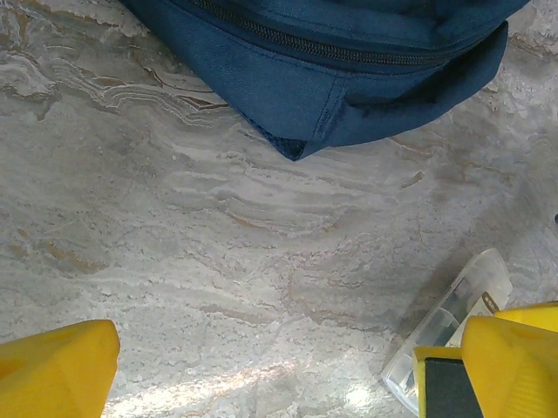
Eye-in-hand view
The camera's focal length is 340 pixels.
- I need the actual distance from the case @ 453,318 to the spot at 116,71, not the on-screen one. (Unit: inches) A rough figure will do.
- That's roughly 11 in.
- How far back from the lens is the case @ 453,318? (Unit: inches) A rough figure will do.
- Close to 10 in.
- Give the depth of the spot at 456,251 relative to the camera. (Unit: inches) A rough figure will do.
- I'd estimate 11 in.
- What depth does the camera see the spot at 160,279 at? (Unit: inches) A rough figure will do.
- About 8 in.
